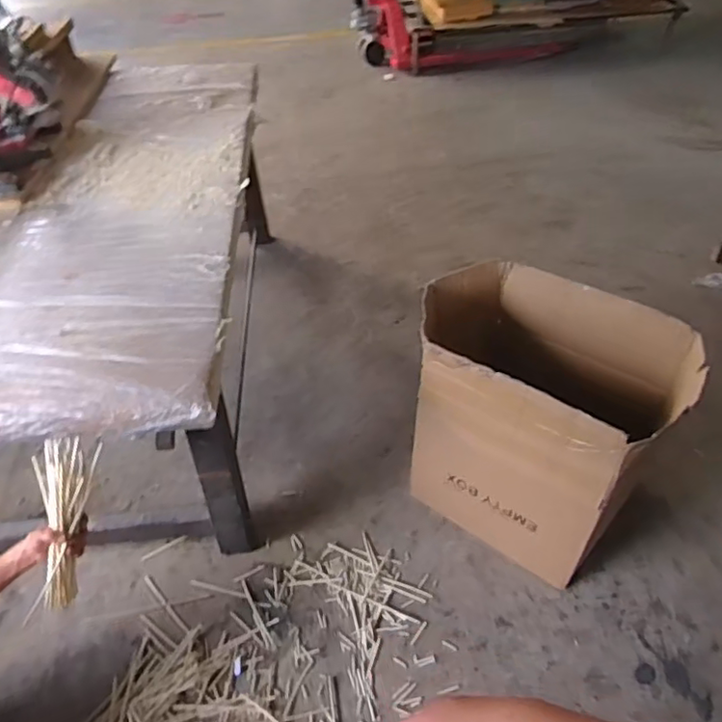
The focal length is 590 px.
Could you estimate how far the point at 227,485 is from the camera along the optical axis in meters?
1.55

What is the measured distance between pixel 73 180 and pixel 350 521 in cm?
131.1

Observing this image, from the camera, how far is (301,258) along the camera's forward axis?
2701 mm

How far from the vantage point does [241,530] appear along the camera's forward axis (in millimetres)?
1629

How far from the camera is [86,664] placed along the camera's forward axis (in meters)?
1.53

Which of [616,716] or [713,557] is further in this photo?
[713,557]

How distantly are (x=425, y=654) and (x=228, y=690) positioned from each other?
509mm

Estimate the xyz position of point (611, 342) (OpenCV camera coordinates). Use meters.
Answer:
(0.684, -0.045, 1.604)

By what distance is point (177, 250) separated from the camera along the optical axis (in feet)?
4.97

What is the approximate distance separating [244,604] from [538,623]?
80.6 cm

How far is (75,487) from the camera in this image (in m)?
1.24

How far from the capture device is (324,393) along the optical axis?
2.18 metres

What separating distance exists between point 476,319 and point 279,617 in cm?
103.5

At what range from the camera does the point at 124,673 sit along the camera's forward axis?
1488 mm

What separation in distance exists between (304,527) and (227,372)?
26.90 inches

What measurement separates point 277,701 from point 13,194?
1.54 metres

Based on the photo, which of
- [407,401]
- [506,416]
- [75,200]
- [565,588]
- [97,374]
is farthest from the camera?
[407,401]

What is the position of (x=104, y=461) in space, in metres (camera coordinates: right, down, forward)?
(-0.839, 0.335, 1.928)

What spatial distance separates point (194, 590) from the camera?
1.65 metres

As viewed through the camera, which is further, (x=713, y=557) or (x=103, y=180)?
(x=103, y=180)

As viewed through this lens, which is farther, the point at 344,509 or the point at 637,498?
the point at 344,509

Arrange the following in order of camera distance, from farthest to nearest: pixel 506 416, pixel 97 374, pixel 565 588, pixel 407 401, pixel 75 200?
pixel 407 401 > pixel 75 200 > pixel 565 588 > pixel 506 416 > pixel 97 374

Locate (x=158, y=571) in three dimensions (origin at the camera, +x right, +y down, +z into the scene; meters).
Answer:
(-0.593, 0.621, 1.705)
